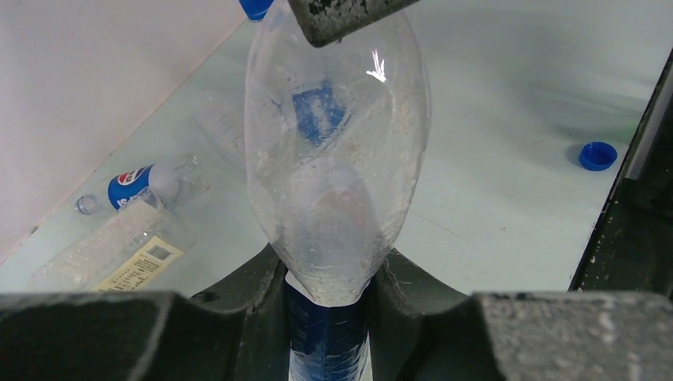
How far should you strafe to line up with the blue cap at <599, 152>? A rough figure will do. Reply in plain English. The side-to-side move that centers the gripper on the blue cap at <599, 152> is 28 centimeters to the right.
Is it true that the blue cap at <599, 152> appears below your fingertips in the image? No.
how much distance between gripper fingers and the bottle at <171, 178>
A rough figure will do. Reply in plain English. The bottle at <171, 178> is located 41 centimeters from the end effector's fingertips.
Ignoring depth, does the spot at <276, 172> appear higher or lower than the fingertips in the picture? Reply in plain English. The spot at <276, 172> is higher in the picture.
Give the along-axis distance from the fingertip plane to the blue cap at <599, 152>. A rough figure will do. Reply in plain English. To be level with the blue cap at <599, 152>, the gripper must still advance 17 centimeters.
